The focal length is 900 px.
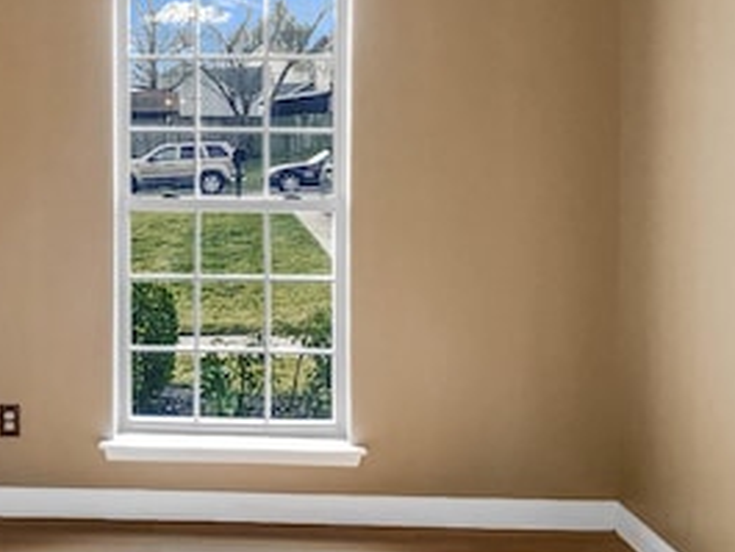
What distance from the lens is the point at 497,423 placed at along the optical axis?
11.6 feet

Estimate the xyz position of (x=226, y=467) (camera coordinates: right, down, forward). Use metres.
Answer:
(-0.54, 0.71, 3.37)

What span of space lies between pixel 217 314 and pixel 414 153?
3.11ft

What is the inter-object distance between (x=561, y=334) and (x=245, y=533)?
4.48ft

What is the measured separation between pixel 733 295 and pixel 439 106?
1147 mm

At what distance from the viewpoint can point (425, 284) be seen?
3441 millimetres

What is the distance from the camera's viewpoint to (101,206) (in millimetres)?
3219

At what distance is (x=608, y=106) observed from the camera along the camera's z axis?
3493mm

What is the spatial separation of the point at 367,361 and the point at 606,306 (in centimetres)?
89

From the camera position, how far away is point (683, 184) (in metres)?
3.10

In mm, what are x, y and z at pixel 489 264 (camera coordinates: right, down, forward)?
(419, -45, 3471)

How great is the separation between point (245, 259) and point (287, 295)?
210 mm

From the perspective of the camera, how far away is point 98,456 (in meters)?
3.30

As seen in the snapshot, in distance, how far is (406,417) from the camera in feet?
11.4

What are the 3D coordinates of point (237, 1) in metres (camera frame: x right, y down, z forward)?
(-0.49, -1.03, 3.33)

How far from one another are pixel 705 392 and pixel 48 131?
2.34 m

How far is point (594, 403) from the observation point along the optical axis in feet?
11.7

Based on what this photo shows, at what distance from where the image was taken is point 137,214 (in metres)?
3.33
